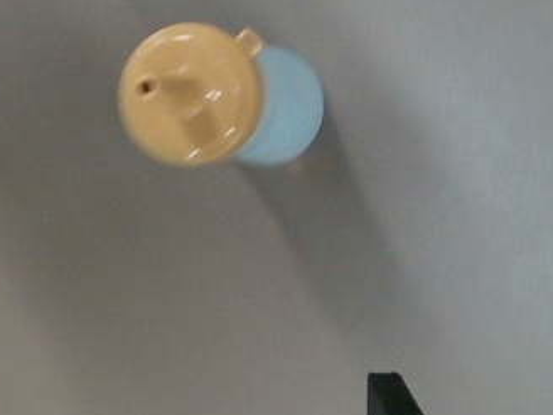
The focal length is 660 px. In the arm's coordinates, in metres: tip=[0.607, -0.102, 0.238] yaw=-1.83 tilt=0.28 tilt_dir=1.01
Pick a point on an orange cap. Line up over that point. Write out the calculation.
Orange cap: pixel (191, 88)
Spot straight below the gripper: (303, 231)
Gap right in the image ≈ -0.016 m
Gap up in the image ≈ 0.077 m
Image right, in the arm's axes = (cos(yaw), sin(yaw)) = (cos(-1.83), sin(-1.83)) = (-0.256, -0.967)
Image up, in the arm's axes = (-sin(yaw), cos(yaw)) = (0.967, -0.256)
Move = gap right × image right + gap up × image up = -0.016 × (-0.256, -0.967) + 0.077 × (0.967, -0.256) = (0.079, -0.004) m
Goal = tip + move = (0.607, -0.102) + (0.079, -0.004) = (0.686, -0.106) m
Length of the move = √(0.079² + (-0.004)²) = 0.079 m
Already lined up (within 0.02 m)? 0.079 ≥ 0.02, so no
